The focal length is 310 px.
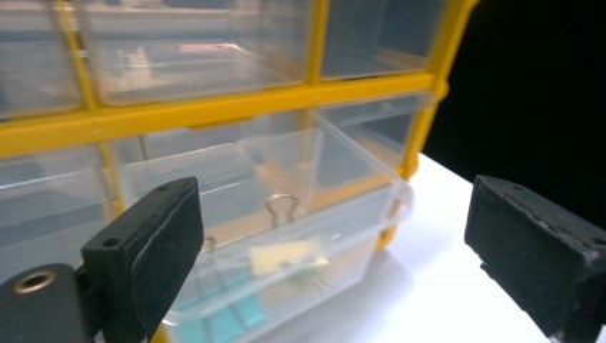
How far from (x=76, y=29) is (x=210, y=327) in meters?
0.145

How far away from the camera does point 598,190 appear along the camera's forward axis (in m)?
0.825

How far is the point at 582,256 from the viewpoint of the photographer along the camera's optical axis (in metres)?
0.059

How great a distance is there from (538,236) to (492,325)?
1.035 feet

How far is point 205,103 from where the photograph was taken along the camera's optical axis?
162mm

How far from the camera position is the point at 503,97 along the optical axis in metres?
0.940

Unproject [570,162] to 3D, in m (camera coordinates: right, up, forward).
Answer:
(0.741, 0.027, 0.851)

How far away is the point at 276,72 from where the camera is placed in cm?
18.4

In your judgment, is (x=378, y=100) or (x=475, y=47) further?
(x=475, y=47)

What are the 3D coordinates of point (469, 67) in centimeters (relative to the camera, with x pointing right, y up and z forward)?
(53.8, 33.6, 99.7)

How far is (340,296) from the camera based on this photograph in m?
0.322

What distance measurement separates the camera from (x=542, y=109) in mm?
868

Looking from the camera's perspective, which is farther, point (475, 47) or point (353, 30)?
point (475, 47)

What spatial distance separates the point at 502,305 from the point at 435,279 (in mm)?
72

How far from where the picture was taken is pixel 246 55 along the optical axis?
0.556 ft

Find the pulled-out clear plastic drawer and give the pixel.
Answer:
(286, 236)

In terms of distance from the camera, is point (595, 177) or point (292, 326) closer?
point (292, 326)

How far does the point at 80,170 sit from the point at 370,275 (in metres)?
0.297
